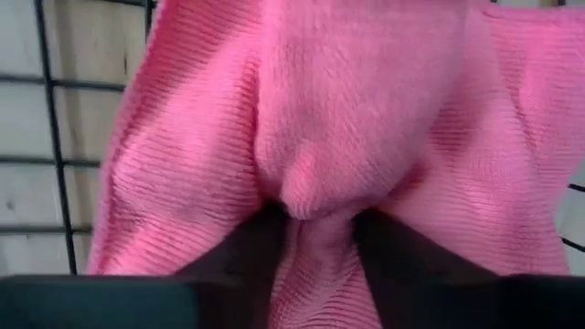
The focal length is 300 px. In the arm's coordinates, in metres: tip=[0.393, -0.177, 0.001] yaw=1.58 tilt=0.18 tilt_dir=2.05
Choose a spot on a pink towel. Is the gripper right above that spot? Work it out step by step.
Pink towel: at (311, 215)
Going straight down, the gripper lands at: (321, 218)
Offset right in the picture ≈ -0.008 m
Offset up in the picture ≈ 0.009 m
Picture right, in the arm's axes = (cos(yaw), sin(yaw)) = (cos(1.58), sin(1.58)) = (-0.009, 1.000)
Picture up, in the arm's axes = (-sin(yaw), cos(yaw)) = (-1.000, -0.009)
Move = offset right * picture right + offset up * picture up = -0.008 * (-0.009, 1.000) + 0.009 * (-1.000, -0.009) = (-0.009, -0.008) m
New position = tip + move = (0.393, -0.177) + (-0.009, -0.008) = (0.384, -0.185) m
Length of the move = sqrt((-0.009)^2 + (-0.008)^2) = 0.012 m
Lined up (within 0.02 m)? 0.012 < 0.02, so yes
